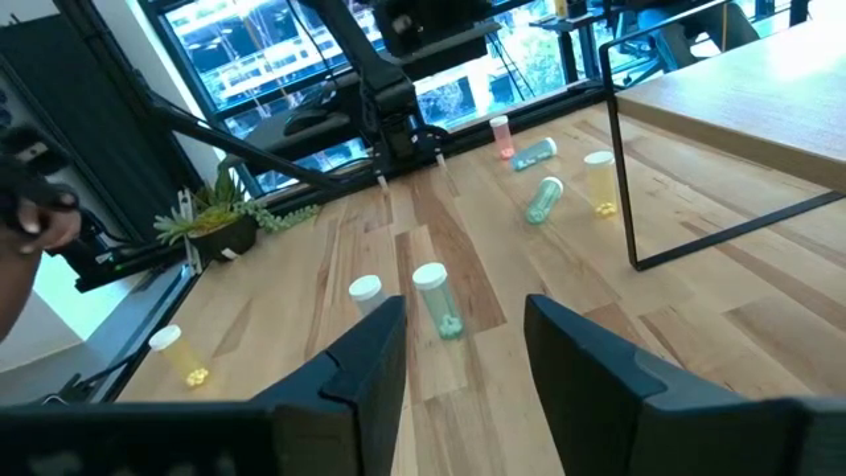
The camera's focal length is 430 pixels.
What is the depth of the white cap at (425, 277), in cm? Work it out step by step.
Real span: about 2.6 cm
Endpoints: (414, 281), (446, 271)
Span in the image = sqrt((446 - 414)^2 + (281 - 271)^2) = 34 px
Distance = focal length * real span / span in the image = 430 * 2.6 / 34 = 32.9 cm
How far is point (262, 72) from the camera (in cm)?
331.7
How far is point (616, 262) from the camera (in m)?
0.369
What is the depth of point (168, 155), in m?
0.675
